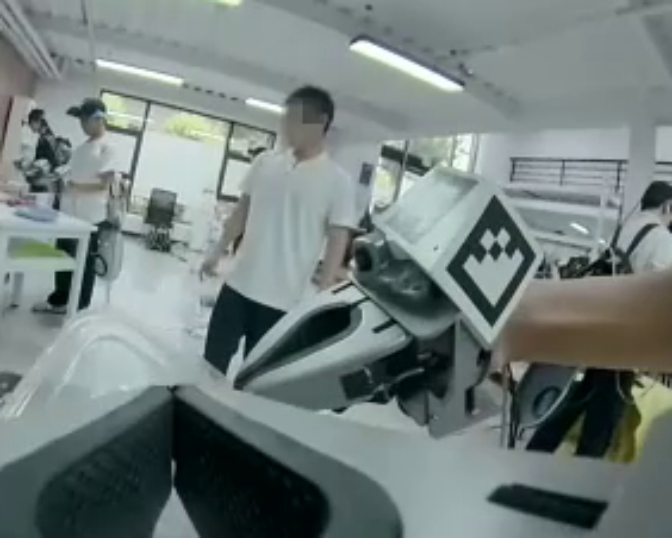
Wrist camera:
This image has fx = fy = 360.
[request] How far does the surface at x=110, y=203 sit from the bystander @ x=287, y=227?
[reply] 136 cm.
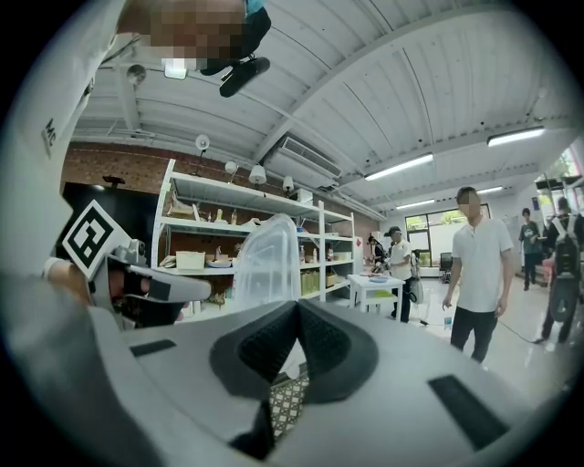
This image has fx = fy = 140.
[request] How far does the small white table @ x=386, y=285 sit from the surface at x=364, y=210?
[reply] 323 cm.
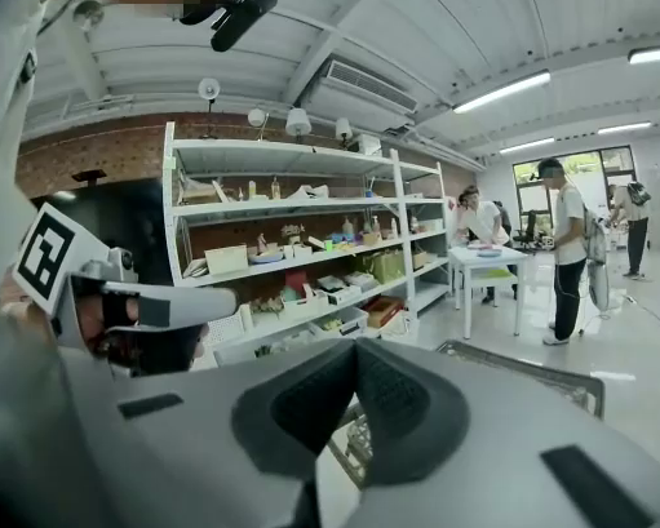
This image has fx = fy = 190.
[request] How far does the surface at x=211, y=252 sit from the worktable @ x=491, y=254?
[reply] 220 cm.
